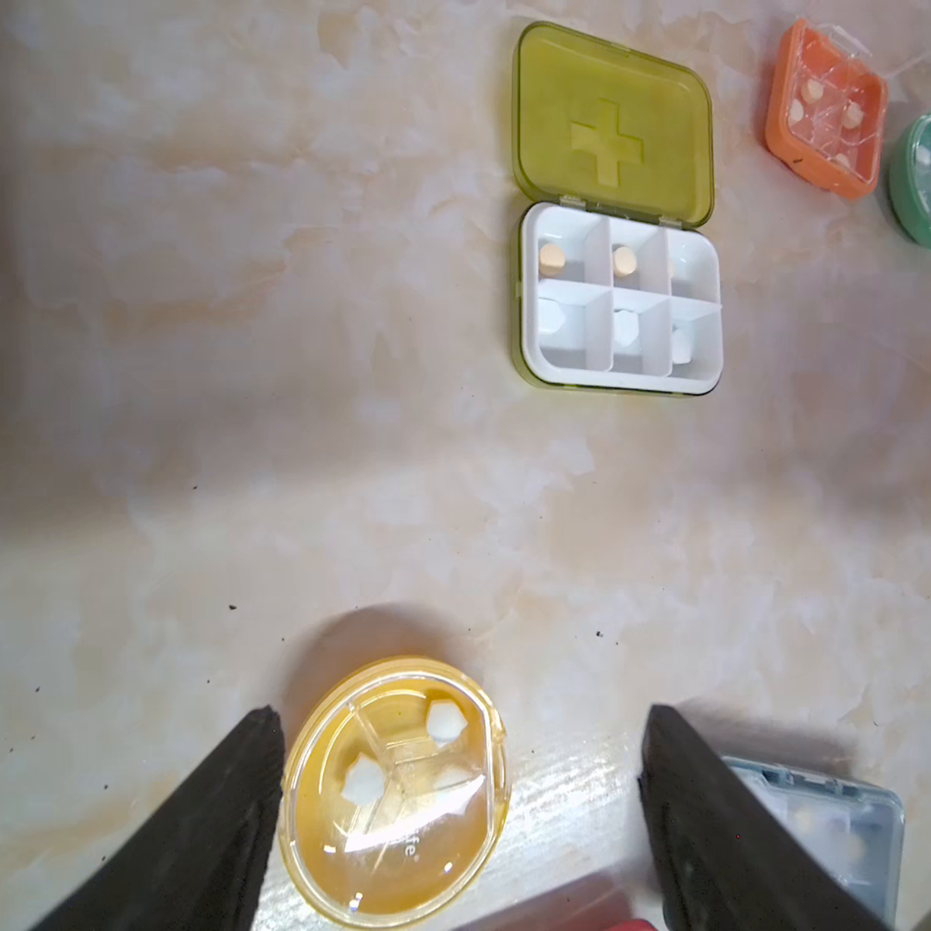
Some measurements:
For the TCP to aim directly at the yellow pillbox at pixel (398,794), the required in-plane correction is 0.7 inches to the left and 3.2 inches down.
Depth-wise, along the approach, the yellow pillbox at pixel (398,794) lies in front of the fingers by 1.7 inches.
